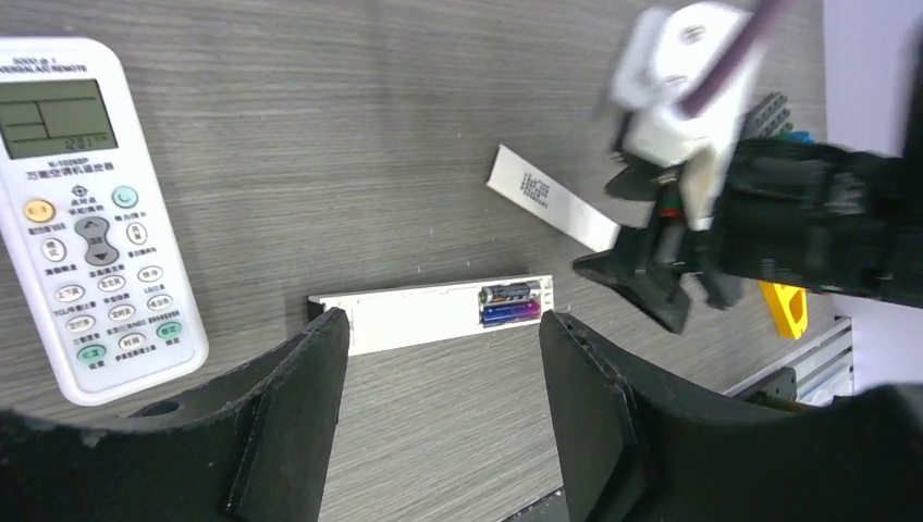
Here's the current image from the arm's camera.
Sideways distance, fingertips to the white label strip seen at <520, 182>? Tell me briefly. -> About 4.3 cm to the right, I think.
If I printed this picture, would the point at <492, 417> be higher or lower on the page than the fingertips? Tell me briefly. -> The point at <492, 417> is lower in the picture.
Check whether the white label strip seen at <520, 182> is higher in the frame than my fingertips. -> Yes.
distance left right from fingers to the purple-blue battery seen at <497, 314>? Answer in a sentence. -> My estimate is 2.5 cm to the right.
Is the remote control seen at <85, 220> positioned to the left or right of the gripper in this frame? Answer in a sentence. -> It's left for the remote control seen at <85, 220>.
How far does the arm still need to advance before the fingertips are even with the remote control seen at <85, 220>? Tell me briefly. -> Close to 3.8 cm.
